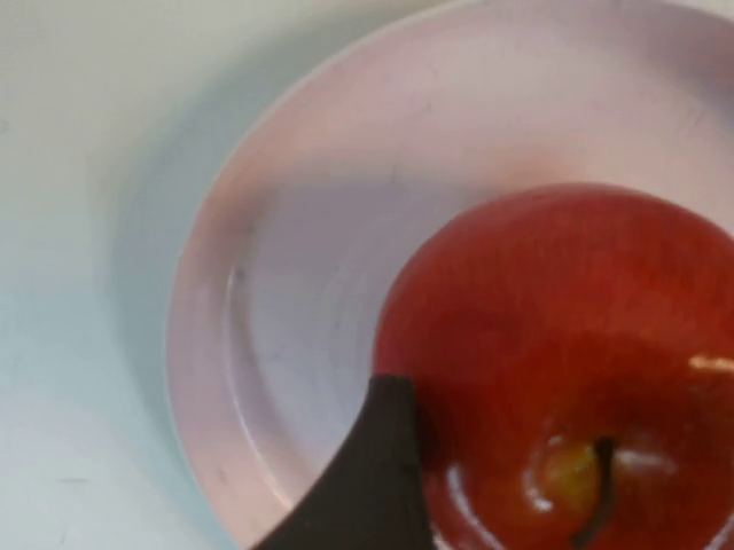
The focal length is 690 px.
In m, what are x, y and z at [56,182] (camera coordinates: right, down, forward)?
(-0.085, -0.028, 0.195)

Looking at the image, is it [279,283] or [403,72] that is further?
[279,283]

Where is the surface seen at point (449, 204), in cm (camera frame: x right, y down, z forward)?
(2.2, -2.1, 17.8)

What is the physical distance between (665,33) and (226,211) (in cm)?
11.2

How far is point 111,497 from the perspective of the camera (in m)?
0.233

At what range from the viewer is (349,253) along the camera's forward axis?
0.616ft

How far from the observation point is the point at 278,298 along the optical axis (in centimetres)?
19.6

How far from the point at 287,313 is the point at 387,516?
0.426 feet

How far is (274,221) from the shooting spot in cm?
18.5

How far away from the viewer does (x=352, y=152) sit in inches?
6.89

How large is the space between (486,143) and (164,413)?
0.420ft

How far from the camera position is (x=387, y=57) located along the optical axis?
0.164 meters

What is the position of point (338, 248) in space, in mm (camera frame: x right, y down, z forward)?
(-6, -10, 188)

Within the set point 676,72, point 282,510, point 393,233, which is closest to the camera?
point 676,72

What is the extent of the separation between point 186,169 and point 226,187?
0.020m

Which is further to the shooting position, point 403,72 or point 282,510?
point 282,510

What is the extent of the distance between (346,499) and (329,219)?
0.385 ft

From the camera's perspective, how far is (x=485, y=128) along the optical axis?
0.169 meters

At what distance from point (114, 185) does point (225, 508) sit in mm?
100

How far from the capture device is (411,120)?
170 millimetres

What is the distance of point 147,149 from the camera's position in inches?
7.37

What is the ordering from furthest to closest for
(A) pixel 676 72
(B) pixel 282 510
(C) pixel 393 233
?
1. (B) pixel 282 510
2. (C) pixel 393 233
3. (A) pixel 676 72
